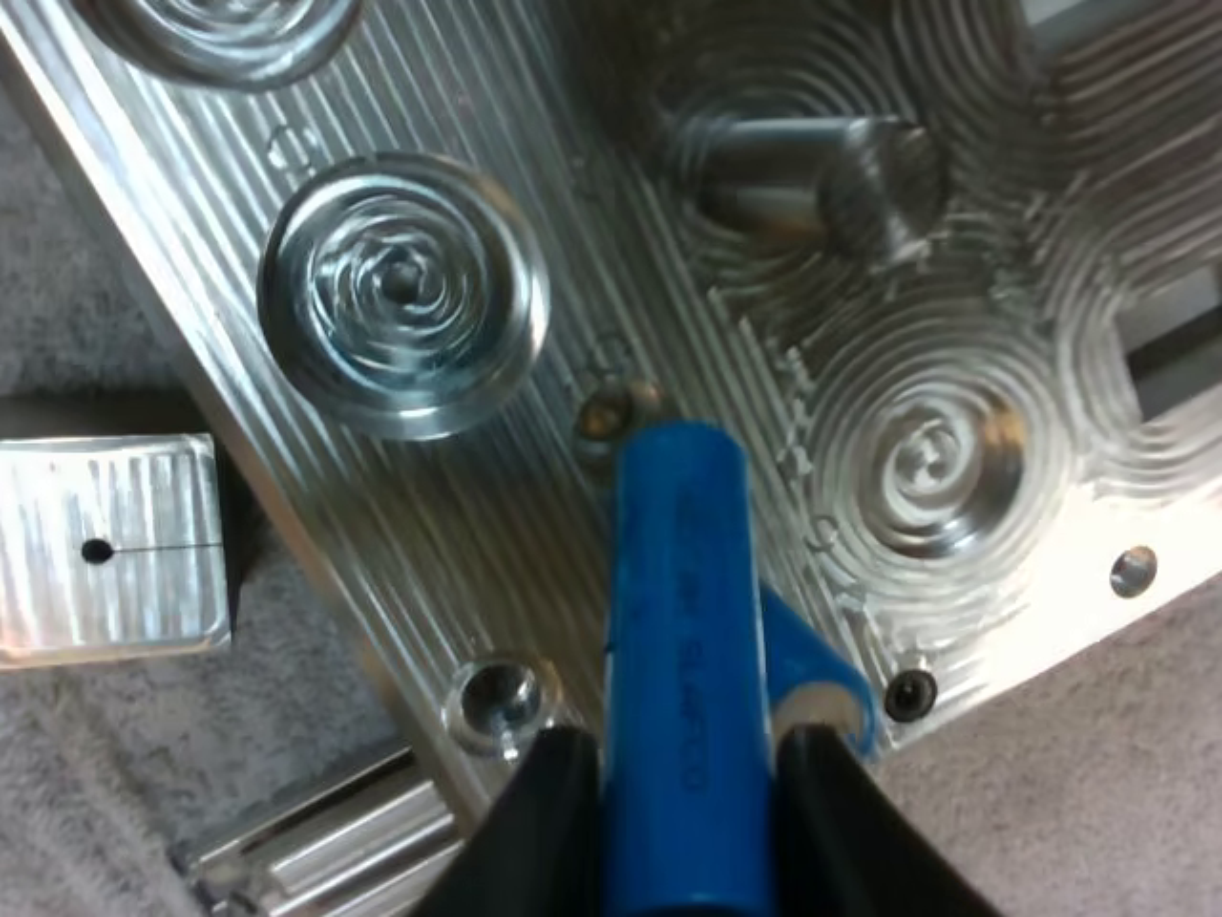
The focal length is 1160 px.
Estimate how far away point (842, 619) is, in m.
0.201
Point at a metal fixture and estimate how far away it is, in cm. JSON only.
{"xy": [501, 575], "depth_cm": 18.2}
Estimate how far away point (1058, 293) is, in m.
0.194
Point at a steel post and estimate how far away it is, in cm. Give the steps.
Pixel: (841, 182)
Opposite edges: (809, 117), (809, 251)
Apparent size = 251 − 117 = 134 px
True size ≈ 1.6 cm
Distance from the camera = focal length × true size ÷ apparent size = 1160 × 1.6 ÷ 134 = 13.9 cm
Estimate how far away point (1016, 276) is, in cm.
19.1
